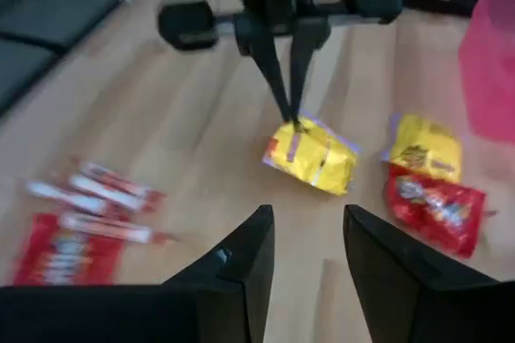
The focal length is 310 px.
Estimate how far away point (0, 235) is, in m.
0.231
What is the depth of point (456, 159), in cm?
28.6
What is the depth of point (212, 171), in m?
0.276
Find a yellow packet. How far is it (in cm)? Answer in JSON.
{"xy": [309, 151], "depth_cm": 25.8}
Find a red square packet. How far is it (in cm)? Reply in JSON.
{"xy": [70, 257], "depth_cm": 21.9}
